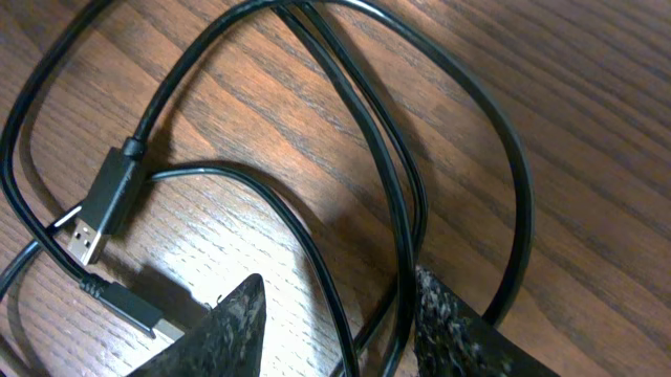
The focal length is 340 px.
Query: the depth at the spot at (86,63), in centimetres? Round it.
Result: 13
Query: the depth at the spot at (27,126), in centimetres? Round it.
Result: 13
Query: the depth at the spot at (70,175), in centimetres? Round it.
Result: 13
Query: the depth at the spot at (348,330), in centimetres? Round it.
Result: 12
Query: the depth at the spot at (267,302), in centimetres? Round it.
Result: 12
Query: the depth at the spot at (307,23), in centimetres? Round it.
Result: 12
